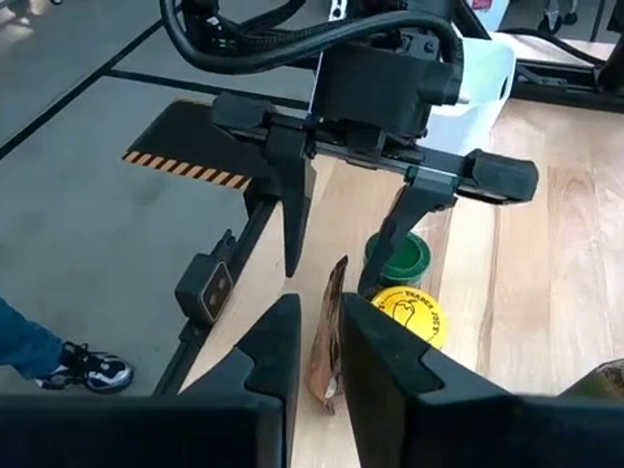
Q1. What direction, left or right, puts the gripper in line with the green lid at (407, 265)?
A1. Right.

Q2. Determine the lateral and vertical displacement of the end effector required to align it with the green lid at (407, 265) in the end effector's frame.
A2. Right: 0.077 meters, down: 0.063 meters.

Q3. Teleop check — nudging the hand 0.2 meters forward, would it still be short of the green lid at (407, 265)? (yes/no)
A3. No.

